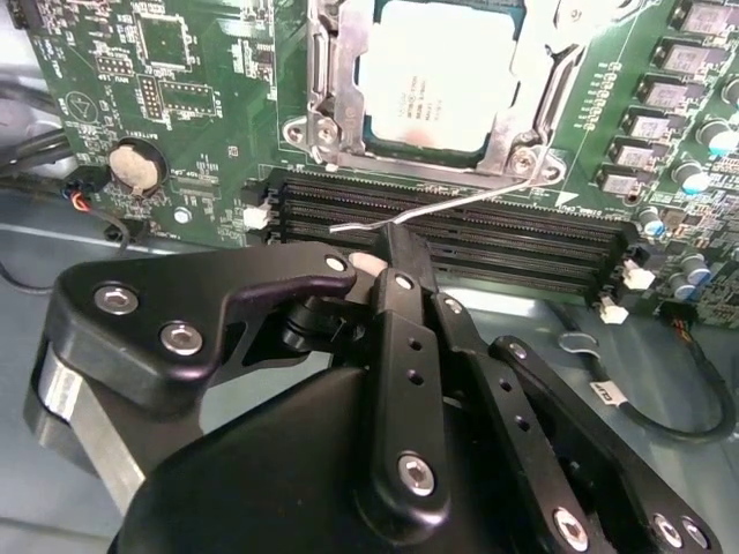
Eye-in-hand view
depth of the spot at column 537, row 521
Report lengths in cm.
6.5 cm.

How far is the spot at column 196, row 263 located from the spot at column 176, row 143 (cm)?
11.6 cm.

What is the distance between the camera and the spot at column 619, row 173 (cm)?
15.8 cm.

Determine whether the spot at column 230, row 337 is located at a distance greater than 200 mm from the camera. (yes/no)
No.

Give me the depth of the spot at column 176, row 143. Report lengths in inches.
7.2 in.

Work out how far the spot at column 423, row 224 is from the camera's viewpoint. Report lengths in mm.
189 mm.

